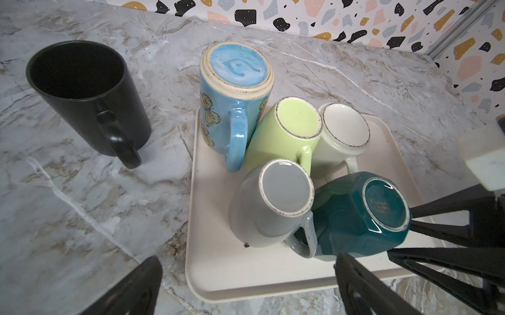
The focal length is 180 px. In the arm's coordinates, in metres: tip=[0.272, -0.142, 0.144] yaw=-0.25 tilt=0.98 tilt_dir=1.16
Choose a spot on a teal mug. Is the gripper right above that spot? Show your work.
Teal mug: pixel (362, 219)
Spot straight below the gripper: (225, 265)
Offset right in the picture ≈ 0.107 m
Offset up in the picture ≈ 0.031 m
Picture right, in the arm's axes = (cos(yaw), sin(yaw)) = (cos(-0.25), sin(-0.25)) = (0.969, -0.247)
Picture up, in the arm's axes = (-sin(yaw), cos(yaw)) = (0.247, 0.969)
Move = offset right * picture right + offset up * picture up = 0.107 * (0.969, -0.247) + 0.031 * (0.247, 0.969) = (0.111, 0.004) m
Target = tip + move = (0.272, -0.142) + (0.111, 0.004) = (0.383, -0.138) m
Length of the move = sqrt(0.111^2 + 0.004^2) = 0.111 m
Lined up (within 0.02 m)? 0.111 >= 0.02, so no
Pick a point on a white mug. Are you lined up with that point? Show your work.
White mug: pixel (344, 140)
Spot straight below the gripper: (225, 265)
Offset right in the picture ≈ 0.135 m
Offset up in the picture ≈ 0.128 m
Picture right, in the arm's axes = (cos(yaw), sin(yaw)) = (cos(-0.25), sin(-0.25)) = (0.969, -0.247)
Picture up, in the arm's axes = (-sin(yaw), cos(yaw)) = (0.247, 0.969)
Move = offset right * picture right + offset up * picture up = 0.135 * (0.969, -0.247) + 0.128 * (0.247, 0.969) = (0.162, 0.091) m
Target = tip + move = (0.272, -0.142) + (0.162, 0.091) = (0.434, -0.051) m
Length of the move = sqrt(0.162^2 + 0.091^2) = 0.186 m
Lined up (within 0.02 m)? 0.186 >= 0.02, so no
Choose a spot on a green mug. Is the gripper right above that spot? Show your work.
Green mug: pixel (286, 136)
Spot straight below the gripper: (225, 265)
Offset right in the picture ≈ 0.047 m
Offset up in the picture ≈ 0.108 m
Picture right, in the arm's axes = (cos(yaw), sin(yaw)) = (cos(-0.25), sin(-0.25)) = (0.969, -0.247)
Picture up, in the arm's axes = (-sin(yaw), cos(yaw)) = (0.247, 0.969)
Move = offset right * picture right + offset up * picture up = 0.047 * (0.969, -0.247) + 0.108 * (0.247, 0.969) = (0.072, 0.093) m
Target = tip + move = (0.272, -0.142) + (0.072, 0.093) = (0.344, -0.049) m
Length of the move = sqrt(0.072^2 + 0.093^2) = 0.118 m
Lined up (within 0.02 m)? 0.118 >= 0.02, so no
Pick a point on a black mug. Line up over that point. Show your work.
Black mug: pixel (77, 73)
Spot straight below the gripper: (225, 265)
Offset right in the picture ≈ -0.185 m
Offset up in the picture ≈ 0.183 m
Picture right, in the arm's axes = (cos(yaw), sin(yaw)) = (cos(-0.25), sin(-0.25)) = (0.969, -0.247)
Picture up, in the arm's axes = (-sin(yaw), cos(yaw)) = (0.247, 0.969)
Move = offset right * picture right + offset up * picture up = -0.185 * (0.969, -0.247) + 0.183 * (0.247, 0.969) = (-0.134, 0.223) m
Target = tip + move = (0.272, -0.142) + (-0.134, 0.223) = (0.138, 0.081) m
Length of the move = sqrt((-0.134)^2 + 0.223^2) = 0.260 m
Already lined up (within 0.02 m)? 0.260 >= 0.02, so no
